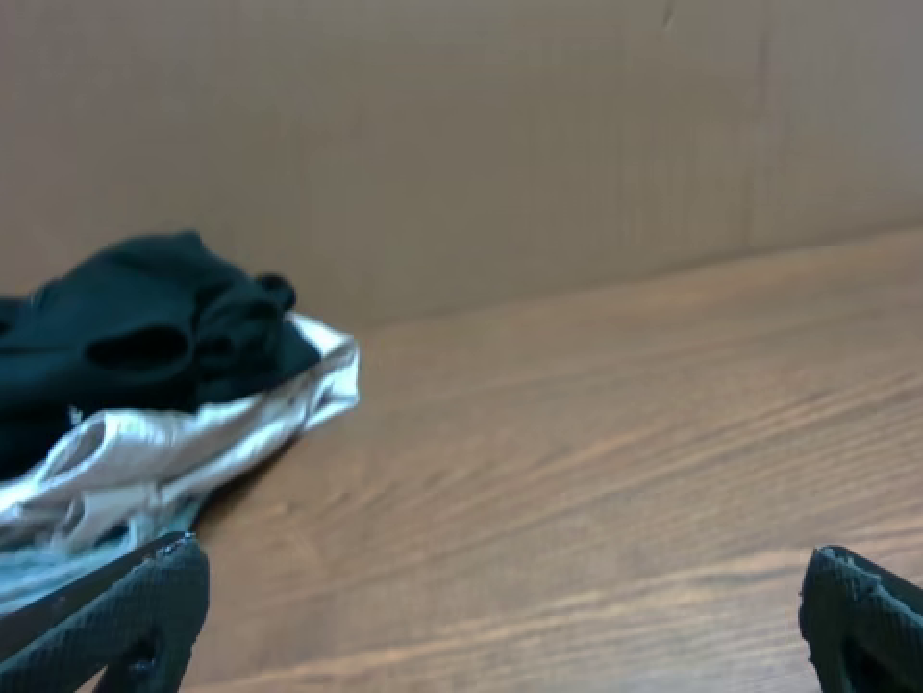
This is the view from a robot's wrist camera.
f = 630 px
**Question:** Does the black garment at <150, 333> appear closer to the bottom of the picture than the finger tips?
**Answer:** No.

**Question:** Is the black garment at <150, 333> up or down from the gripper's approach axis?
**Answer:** Down.

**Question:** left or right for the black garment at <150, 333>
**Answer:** Left.

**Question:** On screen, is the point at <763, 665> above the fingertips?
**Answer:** No.

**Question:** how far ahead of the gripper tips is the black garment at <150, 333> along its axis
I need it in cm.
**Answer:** Approx. 22 centimeters.

